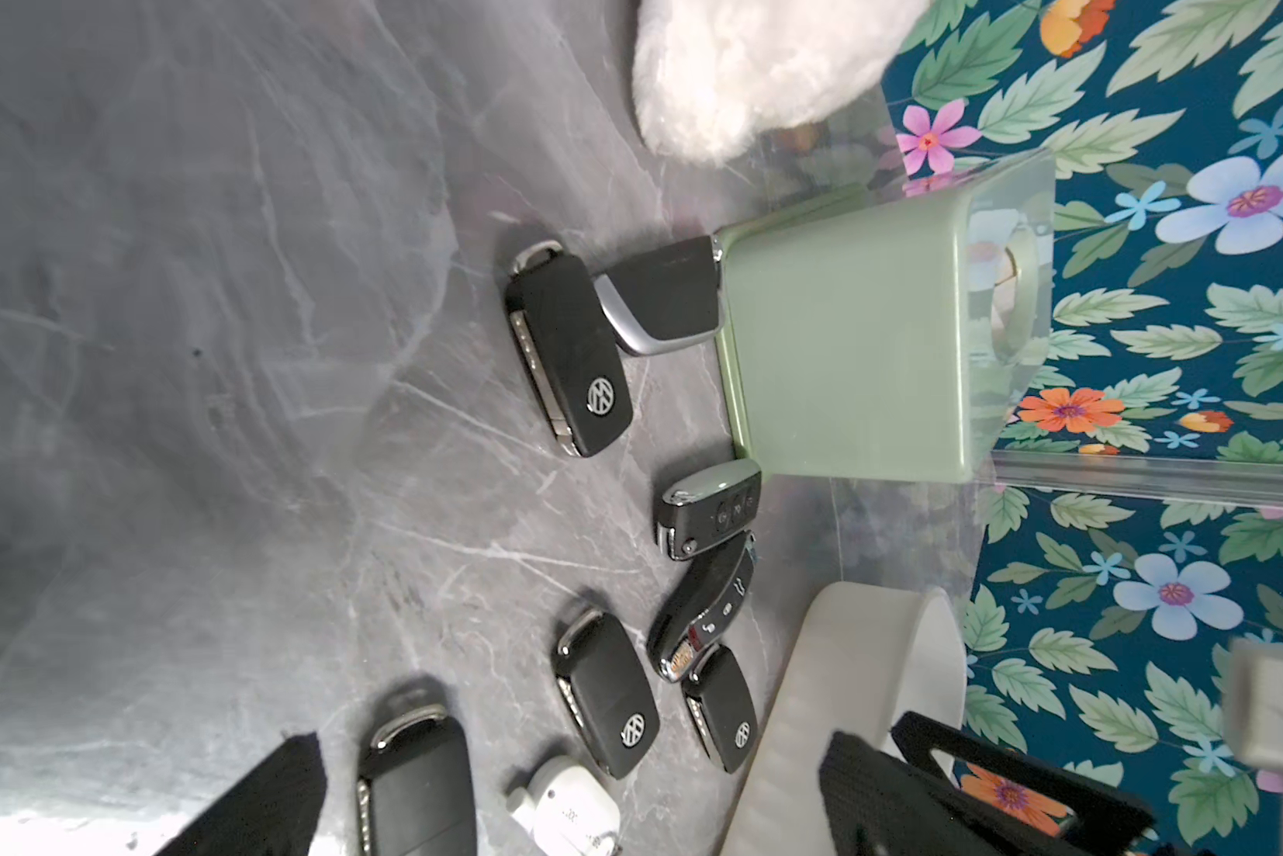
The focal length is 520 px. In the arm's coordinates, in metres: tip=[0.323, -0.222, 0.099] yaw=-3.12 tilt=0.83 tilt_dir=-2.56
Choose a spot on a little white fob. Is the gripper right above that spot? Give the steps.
Little white fob: at (568, 814)
Spot straight below the gripper: (391, 632)
Error right in the image ~ 0.060 m
Error up in the image ~ -0.077 m
Image right, in the arm's axes = (cos(yaw), sin(yaw)) = (cos(-3.12), sin(-3.12)) = (-1.000, -0.022)
Image up, in the arm's axes = (-sin(yaw), cos(yaw)) = (0.022, -1.000)
Move = error right * image right + error up * image up = 0.060 * (-1.000, -0.022) + (-0.077) * (0.022, -1.000) = (-0.062, 0.076) m
Target = tip + move = (0.323, -0.222) + (-0.062, 0.076) = (0.261, -0.146) m
Distance to move = sqrt((-0.062)**2 + 0.076**2) = 0.098 m
Lined up (within 0.02 m)? 0.098 >= 0.02, so no
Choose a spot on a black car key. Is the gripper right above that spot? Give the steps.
Black car key: at (418, 826)
Spot straight below the gripper: (391, 632)
Error right in the image ~ 0.000 m
Error up in the image ~ -0.050 m
Image right, in the arm's axes = (cos(yaw), sin(yaw)) = (cos(-3.12), sin(-3.12)) = (-1.000, -0.022)
Image up, in the arm's axes = (-sin(yaw), cos(yaw)) = (0.022, -1.000)
Move = error right * image right + error up * image up = 0.000 * (-1.000, -0.022) + (-0.050) * (0.022, -1.000) = (-0.001, 0.050) m
Target = tip + move = (0.323, -0.222) + (-0.001, 0.050) = (0.322, -0.172) m
Distance to move = sqrt((-0.001)**2 + 0.050**2) = 0.050 m
Lined up (within 0.02 m)? 0.050 >= 0.02, so no
